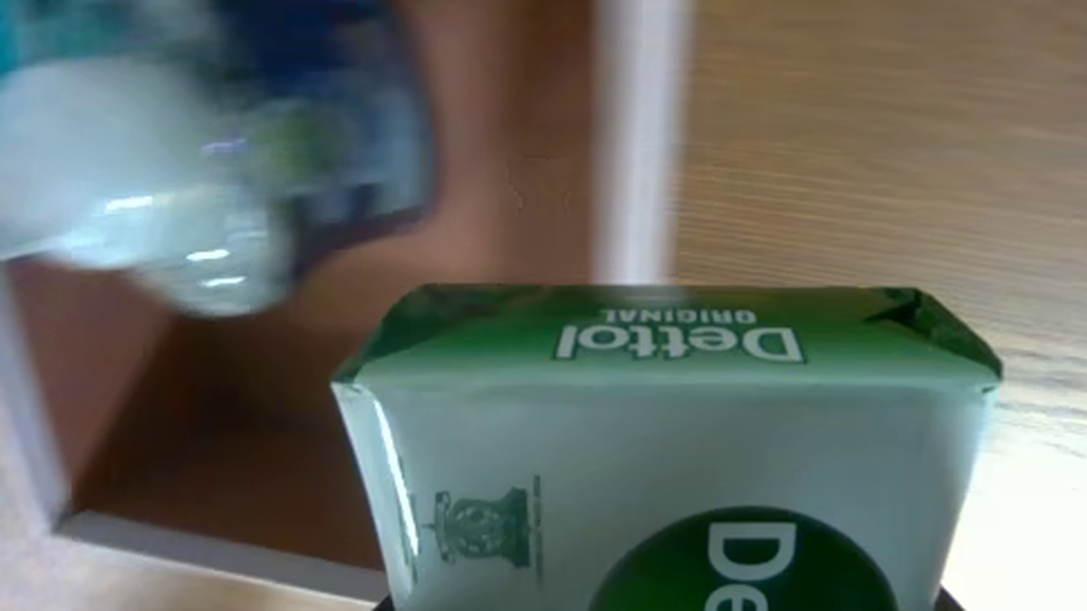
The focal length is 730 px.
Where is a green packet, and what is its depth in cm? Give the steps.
Location: (666, 460)
Endpoints: (371, 509), (958, 509)
Size in the image = 958 − 371 = 587 px
True size ≈ 5.1 cm
Distance = focal length × true size / size in the image = 730 × 5.1 / 587 = 6.3 cm
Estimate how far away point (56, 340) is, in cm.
23.0
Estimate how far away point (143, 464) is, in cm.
27.4
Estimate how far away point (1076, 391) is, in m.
0.249
